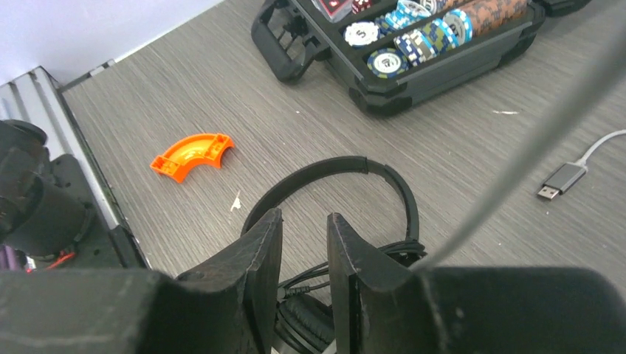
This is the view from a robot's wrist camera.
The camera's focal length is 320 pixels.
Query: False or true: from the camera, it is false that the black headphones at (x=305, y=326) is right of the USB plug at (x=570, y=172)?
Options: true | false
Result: true
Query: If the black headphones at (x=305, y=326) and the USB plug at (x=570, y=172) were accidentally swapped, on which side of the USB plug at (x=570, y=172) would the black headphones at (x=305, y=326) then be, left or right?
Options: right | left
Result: right
